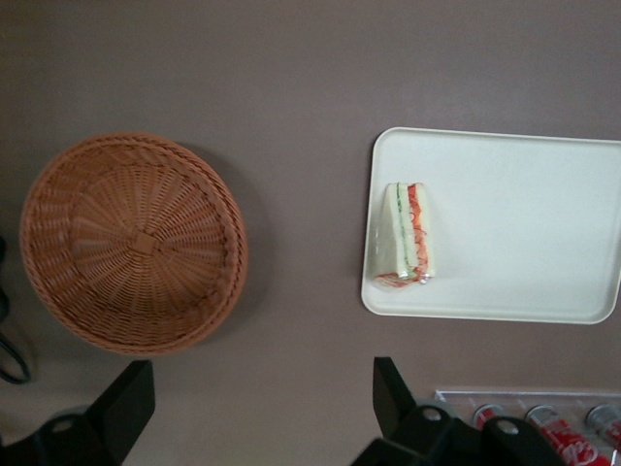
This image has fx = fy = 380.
| point (48, 79) distance from lens | 19.5 in |
| shallower of point (395, 48) and point (354, 428) | Point (395, 48) |
| range point (395, 48) to point (48, 79) | 18.2 in |
| point (170, 277) camera depth | 20.9 in |
| Distance (point (391, 183), point (170, 277)) | 13.3 in |
| range to point (391, 183) | 20.7 in |
